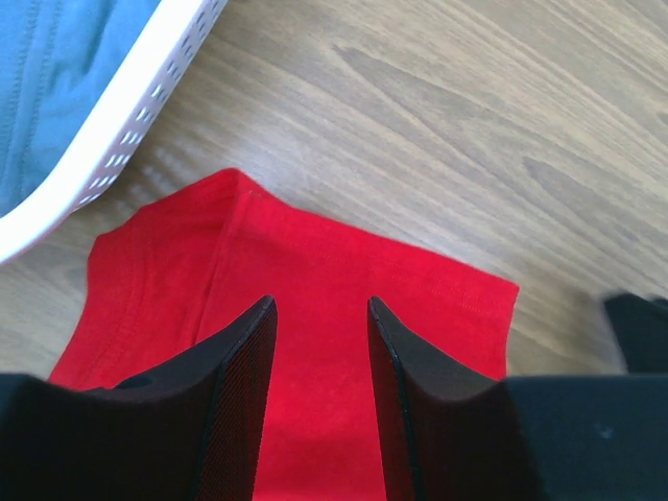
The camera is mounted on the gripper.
If one arm comes in from the left edge of the photo and another from the right, which arm is nearer to the red cloth at (172, 276), right or left? Left
Suppose a toy car drives from the white basket at (180, 25) straight to the photo's right side. Does it have to cross the middle of the photo? Yes
Which side should I shove the red cloth at (172, 276) from, left or right, so it slides out of the frame across the closer side edge? Right
